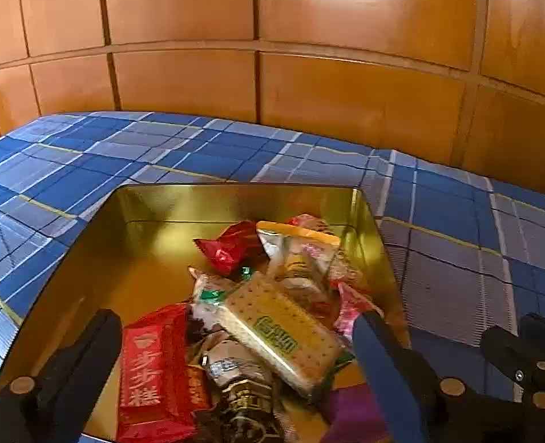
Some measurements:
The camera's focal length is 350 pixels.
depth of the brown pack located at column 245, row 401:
7.7 inches
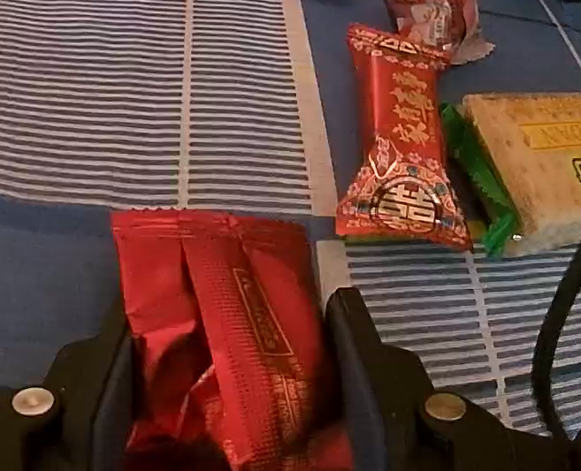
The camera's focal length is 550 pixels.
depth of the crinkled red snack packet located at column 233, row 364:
3.7 inches
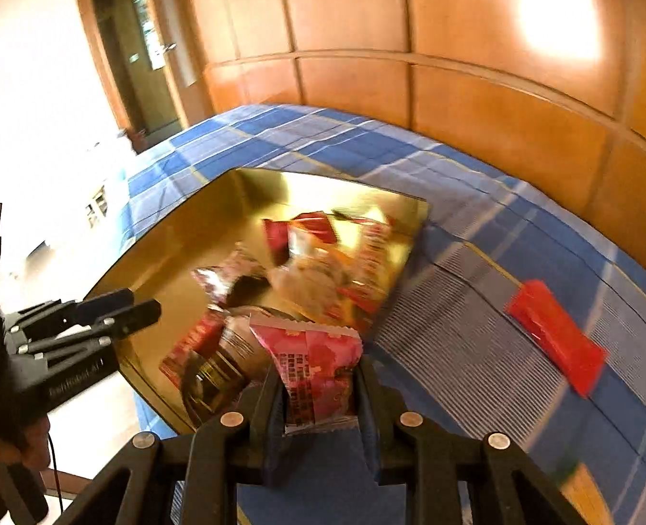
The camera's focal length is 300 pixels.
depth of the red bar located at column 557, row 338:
7.6 inches
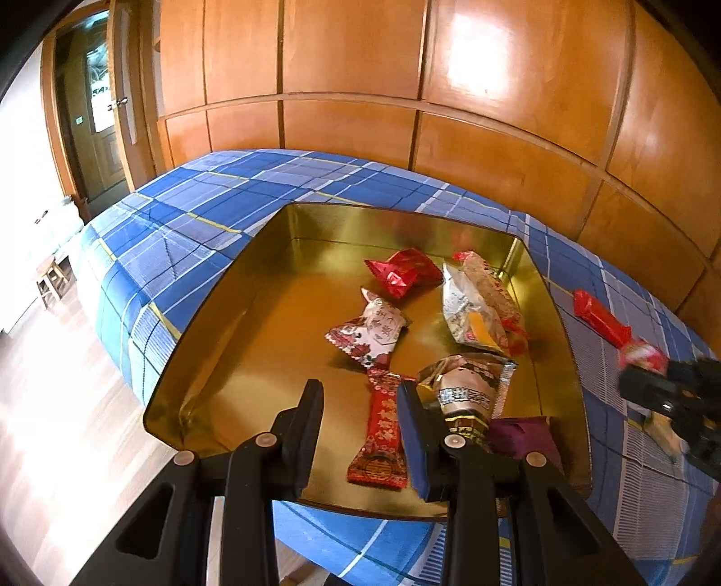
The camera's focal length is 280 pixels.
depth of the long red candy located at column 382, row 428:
6.4 inches
